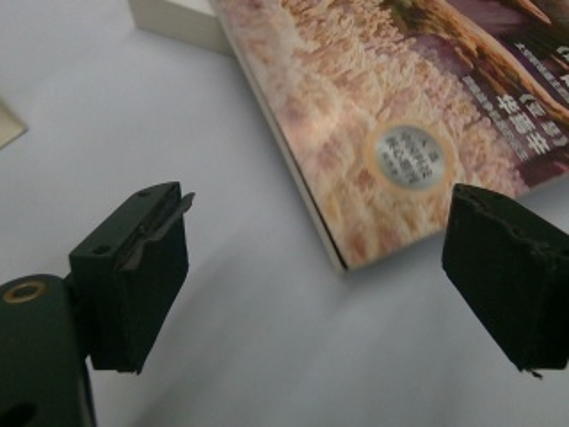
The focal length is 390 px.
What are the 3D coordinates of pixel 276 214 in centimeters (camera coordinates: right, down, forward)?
(-0.3, 0.0, 13.5)

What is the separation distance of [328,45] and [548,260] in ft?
0.35

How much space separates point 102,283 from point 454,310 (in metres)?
0.11

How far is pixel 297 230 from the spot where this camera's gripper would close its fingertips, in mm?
22

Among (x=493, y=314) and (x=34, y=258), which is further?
(x=34, y=258)

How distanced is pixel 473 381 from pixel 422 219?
0.05m

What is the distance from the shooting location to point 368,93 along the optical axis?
133 millimetres

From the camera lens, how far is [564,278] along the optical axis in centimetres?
6.5

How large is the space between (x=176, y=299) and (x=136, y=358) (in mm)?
48

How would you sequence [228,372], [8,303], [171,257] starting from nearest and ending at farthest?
[8,303] → [171,257] → [228,372]

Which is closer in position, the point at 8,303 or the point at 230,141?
the point at 8,303

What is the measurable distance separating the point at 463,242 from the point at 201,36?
5.22 inches

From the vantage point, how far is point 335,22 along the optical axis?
14.3 cm

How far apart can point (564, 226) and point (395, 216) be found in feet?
0.26

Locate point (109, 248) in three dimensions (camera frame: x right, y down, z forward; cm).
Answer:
(-3.1, 0.6, 6.9)

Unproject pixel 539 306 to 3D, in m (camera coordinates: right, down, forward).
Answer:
(0.046, 0.017, 0.068)

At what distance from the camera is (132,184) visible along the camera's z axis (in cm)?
13.4

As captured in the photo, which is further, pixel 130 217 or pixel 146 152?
pixel 146 152

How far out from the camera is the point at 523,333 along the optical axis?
72mm

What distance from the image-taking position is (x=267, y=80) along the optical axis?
0.438 feet

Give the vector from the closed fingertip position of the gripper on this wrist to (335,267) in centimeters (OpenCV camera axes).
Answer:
(0.5, 1.2, 1.6)

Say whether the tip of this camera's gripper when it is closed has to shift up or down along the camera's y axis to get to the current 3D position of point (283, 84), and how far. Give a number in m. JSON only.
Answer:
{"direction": "up", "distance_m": 0.051}

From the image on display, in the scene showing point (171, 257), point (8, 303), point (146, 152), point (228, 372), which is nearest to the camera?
point (8, 303)

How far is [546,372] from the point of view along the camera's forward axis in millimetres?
120

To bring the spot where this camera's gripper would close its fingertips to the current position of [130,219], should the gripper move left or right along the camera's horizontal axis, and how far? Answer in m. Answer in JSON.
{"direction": "left", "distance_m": 0.043}

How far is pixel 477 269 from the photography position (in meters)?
0.09

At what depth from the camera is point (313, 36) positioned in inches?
5.52
